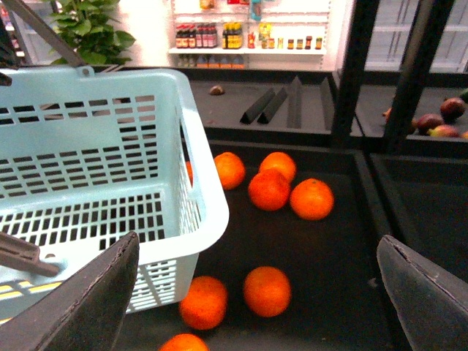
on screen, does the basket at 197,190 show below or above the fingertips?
In the shot, the basket at 197,190 is above the fingertips.

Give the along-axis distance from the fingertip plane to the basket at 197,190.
That'd be 14.0 centimeters.

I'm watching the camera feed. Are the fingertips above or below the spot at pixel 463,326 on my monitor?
In the 2D image, the fingertips are above the spot at pixel 463,326.

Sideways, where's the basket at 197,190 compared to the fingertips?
About 4.0 centimeters left, I think.

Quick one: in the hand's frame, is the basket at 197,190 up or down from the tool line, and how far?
It's 6.7 centimeters down.

